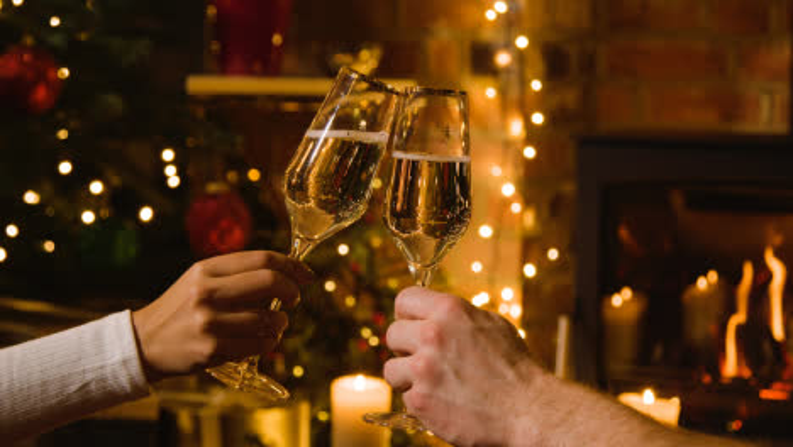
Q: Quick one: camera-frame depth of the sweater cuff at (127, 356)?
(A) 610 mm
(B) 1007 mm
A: (B)
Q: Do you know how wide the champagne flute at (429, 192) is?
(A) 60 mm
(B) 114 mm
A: (A)
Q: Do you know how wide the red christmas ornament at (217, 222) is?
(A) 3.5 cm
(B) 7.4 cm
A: (B)
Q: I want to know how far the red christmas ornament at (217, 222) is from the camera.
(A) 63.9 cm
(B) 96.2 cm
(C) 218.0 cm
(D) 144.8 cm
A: (D)
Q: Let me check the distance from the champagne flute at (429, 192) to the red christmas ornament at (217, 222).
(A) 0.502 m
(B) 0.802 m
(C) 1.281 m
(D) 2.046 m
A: (A)
